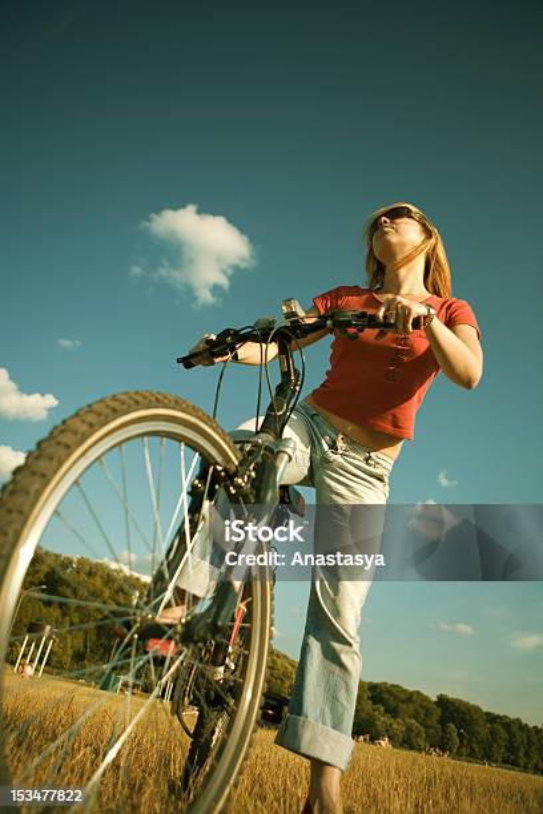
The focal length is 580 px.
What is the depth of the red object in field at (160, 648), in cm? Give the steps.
Opposite edges: (145, 647), (176, 647)
Physical span ≈ 8.9 cm
Span in pixels = 176 − 145 = 31 px
Distance = focal length × physical span ÷ span in pixels = 580 × 8.9 ÷ 31 = 166.5 cm
